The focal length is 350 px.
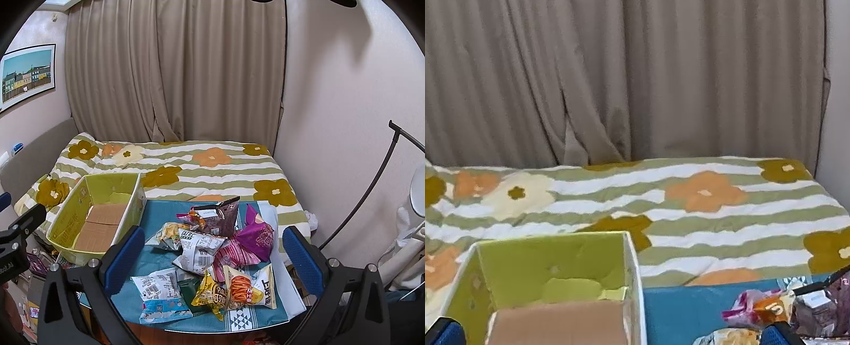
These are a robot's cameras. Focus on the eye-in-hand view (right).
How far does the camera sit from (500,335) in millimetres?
496

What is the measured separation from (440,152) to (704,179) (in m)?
1.34

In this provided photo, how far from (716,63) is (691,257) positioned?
975 millimetres

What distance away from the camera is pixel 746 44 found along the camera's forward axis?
152.2 centimetres

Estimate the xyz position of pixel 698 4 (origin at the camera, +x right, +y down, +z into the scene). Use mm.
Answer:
(274, -750, 1408)

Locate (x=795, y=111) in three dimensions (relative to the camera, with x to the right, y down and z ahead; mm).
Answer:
(800, -333, 1637)

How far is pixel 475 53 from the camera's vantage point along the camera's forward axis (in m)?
1.47

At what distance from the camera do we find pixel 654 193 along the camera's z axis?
1.35 meters

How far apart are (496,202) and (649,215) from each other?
0.62 m

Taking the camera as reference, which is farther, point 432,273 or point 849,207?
point 849,207

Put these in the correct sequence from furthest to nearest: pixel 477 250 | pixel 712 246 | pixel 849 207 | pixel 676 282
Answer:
pixel 849 207 > pixel 712 246 > pixel 676 282 > pixel 477 250

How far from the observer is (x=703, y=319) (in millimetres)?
530

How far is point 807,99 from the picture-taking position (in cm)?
158.2

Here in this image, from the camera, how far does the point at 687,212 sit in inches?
48.18

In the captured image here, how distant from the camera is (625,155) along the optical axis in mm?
1689

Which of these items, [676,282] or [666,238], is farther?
[666,238]

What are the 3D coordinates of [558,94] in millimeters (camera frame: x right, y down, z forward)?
(-353, -366, 1552)

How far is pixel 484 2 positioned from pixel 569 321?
1.44 m

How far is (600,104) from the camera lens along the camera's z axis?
159.4 cm

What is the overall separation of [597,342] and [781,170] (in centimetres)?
127.9

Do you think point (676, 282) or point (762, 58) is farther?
point (762, 58)

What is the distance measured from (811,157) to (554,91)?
4.352ft

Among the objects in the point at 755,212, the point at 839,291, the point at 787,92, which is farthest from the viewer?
the point at 787,92
